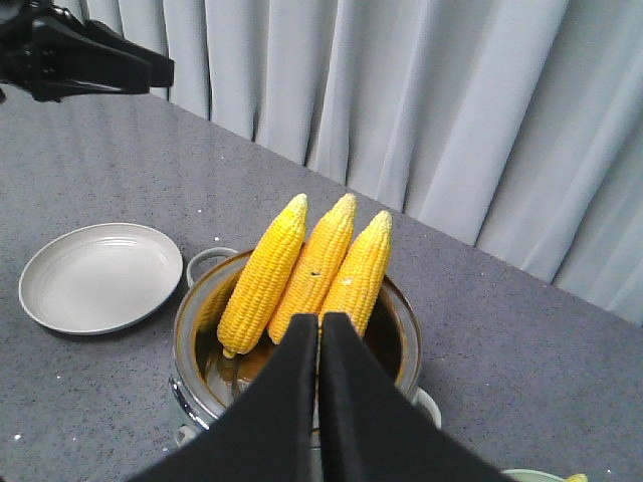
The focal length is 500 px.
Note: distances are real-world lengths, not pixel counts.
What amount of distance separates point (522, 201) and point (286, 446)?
2.364ft

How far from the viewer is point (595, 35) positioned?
56.9 cm

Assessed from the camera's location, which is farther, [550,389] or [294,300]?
[550,389]

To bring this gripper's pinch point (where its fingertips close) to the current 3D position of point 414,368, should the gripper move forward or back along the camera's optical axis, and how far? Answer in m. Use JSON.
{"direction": "forward", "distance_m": 0.328}

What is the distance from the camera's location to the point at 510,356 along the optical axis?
2.094ft

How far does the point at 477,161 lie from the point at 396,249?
180 millimetres

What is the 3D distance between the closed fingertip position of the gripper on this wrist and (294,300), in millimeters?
401

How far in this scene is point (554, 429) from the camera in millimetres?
563

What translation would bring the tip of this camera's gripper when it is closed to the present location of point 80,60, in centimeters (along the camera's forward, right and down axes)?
(21.2, -16.0, -14.1)

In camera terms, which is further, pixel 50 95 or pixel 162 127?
pixel 162 127

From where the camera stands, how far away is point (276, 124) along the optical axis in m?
0.925

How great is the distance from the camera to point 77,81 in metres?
0.338

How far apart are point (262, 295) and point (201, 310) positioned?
62mm

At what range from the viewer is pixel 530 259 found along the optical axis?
0.752 meters

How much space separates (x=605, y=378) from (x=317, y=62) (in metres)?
0.613

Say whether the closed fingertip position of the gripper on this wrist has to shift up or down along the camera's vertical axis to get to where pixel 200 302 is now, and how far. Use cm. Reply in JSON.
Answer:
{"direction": "down", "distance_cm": 4.6}

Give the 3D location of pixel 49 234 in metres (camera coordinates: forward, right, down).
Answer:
(0.731, -0.398, 0.012)

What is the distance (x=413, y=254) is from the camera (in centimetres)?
77.5

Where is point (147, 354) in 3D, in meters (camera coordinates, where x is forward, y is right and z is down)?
(0.586, -0.205, 0.152)

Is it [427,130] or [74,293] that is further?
[427,130]

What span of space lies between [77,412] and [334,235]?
1.081ft

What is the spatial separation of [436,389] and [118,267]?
0.447 metres

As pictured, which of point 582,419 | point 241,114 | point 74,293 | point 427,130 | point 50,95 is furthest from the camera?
point 241,114

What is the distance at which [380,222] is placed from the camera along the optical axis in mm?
507

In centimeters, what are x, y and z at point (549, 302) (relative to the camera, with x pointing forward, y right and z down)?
(72.0, 32.9, 11.0)

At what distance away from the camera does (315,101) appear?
0.865 meters

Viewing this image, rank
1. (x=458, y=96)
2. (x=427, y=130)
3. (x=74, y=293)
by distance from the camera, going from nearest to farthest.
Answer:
(x=74, y=293) → (x=458, y=96) → (x=427, y=130)
